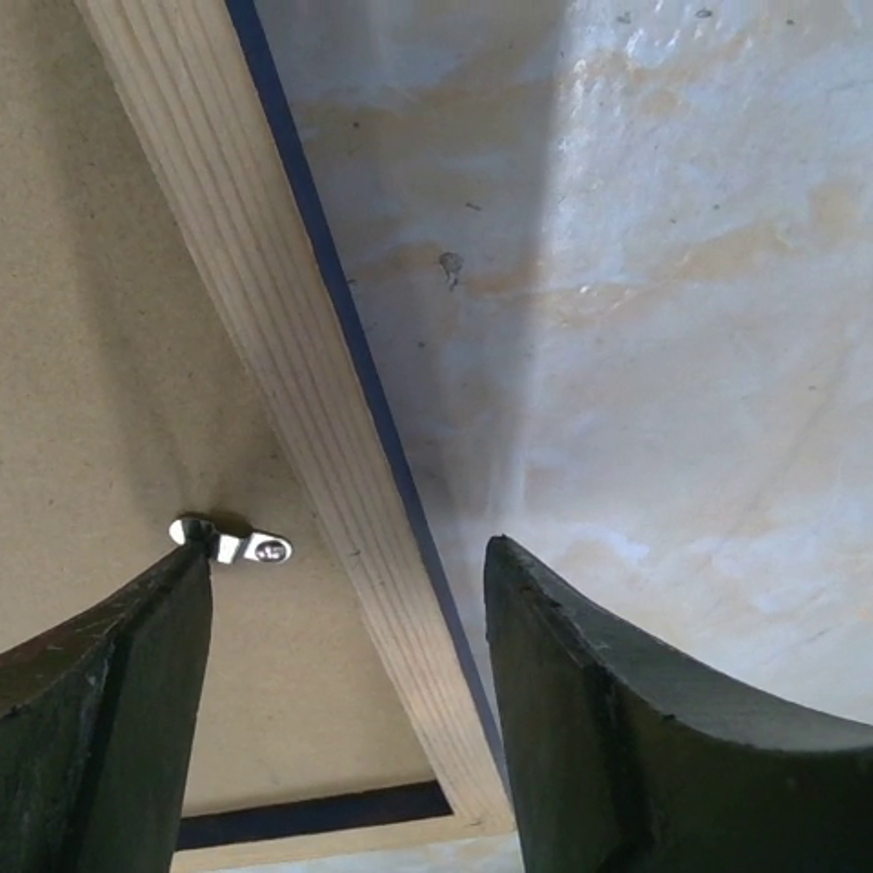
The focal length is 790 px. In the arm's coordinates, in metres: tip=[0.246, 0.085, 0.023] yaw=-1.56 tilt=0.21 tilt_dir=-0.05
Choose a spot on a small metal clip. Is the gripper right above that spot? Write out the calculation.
Small metal clip: pixel (235, 541)
Spot straight below the gripper: (347, 550)
Error right in the picture ≈ -0.022 m
Error up in the picture ≈ 0.000 m
Picture right, in the arm's axes = (cos(yaw), sin(yaw)) = (cos(-1.56), sin(-1.56)) = (0.011, -1.000)
Picture up, in the arm's axes = (-sin(yaw), cos(yaw)) = (1.000, 0.011)
Move = error right × picture right + error up × picture up = -0.022 × (0.011, -1.000) + 0.000 × (1.000, 0.011) = (0.000, 0.022) m
Goal = tip + move = (0.246, 0.085) + (0.000, 0.022) = (0.246, 0.107) m
Length of the move = √(0.000² + 0.022²) = 0.022 m
Lined up (within 0.02 m)? 0.022 ≥ 0.02, so no
